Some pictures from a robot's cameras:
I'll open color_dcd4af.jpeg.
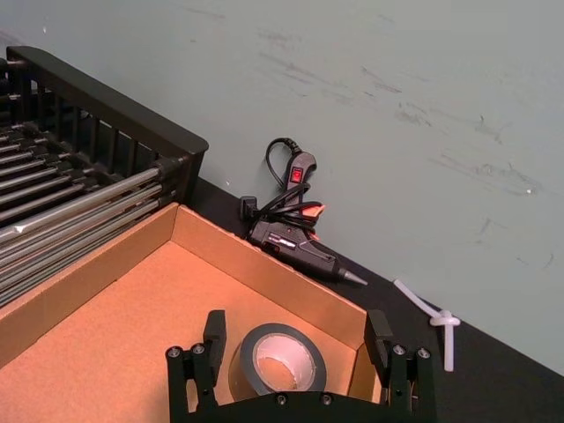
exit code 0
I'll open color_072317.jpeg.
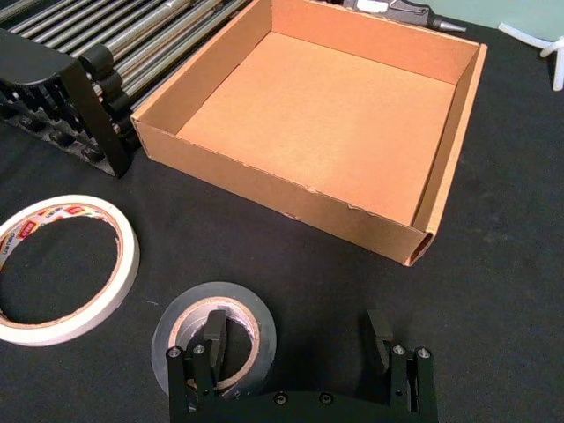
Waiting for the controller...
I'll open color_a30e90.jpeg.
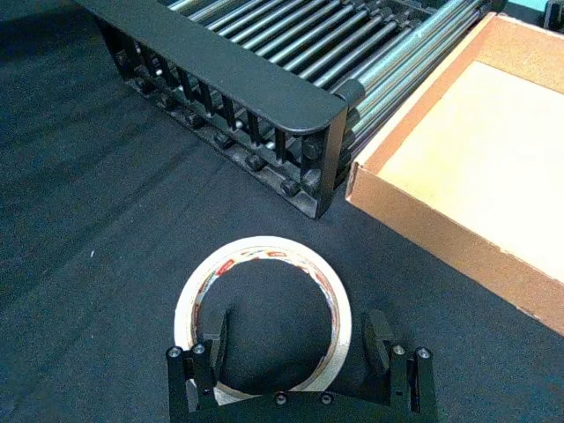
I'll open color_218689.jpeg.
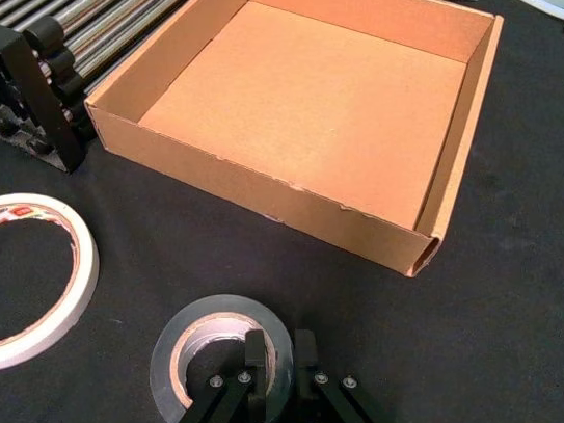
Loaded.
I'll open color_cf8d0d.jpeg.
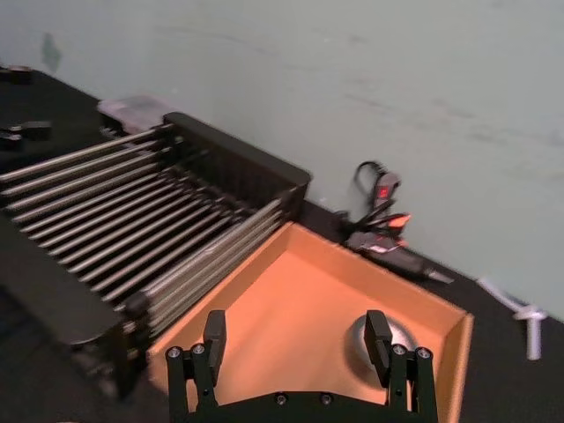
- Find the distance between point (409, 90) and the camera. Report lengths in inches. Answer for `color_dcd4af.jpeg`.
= 11.7
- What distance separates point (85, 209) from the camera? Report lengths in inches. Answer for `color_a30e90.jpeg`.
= 9.1
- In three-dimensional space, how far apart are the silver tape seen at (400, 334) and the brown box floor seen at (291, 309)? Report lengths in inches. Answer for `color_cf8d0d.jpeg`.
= 4.0
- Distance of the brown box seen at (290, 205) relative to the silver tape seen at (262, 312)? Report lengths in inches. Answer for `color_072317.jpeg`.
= 2.7
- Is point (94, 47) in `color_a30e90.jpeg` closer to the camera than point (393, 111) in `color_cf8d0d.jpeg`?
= yes
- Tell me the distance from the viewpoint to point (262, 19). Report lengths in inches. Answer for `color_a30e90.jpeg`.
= 12.9
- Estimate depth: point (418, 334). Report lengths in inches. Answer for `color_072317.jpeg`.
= 7.4
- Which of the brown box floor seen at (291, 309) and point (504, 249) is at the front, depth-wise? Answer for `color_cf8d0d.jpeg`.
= brown box floor seen at (291, 309)
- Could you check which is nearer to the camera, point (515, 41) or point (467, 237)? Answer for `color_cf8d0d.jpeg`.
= point (515, 41)
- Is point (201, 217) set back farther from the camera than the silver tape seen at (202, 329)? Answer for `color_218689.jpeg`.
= yes
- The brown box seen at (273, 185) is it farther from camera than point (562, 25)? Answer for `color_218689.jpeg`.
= no
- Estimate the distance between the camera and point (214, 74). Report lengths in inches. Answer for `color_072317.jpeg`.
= 11.4
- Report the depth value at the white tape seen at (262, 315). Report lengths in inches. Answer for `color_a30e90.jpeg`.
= 7.5
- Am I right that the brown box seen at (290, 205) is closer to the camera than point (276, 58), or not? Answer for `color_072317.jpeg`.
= yes
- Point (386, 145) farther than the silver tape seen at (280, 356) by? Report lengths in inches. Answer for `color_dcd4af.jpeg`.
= 3.2
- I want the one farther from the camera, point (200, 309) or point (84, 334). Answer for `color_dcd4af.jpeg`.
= point (200, 309)
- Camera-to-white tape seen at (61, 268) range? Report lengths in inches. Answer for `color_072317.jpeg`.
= 8.2
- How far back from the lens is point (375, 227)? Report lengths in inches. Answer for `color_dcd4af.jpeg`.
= 14.3
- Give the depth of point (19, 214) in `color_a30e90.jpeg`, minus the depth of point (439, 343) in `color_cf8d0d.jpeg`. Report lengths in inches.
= -4.1
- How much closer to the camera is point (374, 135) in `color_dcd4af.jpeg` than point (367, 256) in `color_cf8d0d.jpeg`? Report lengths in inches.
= 3.2
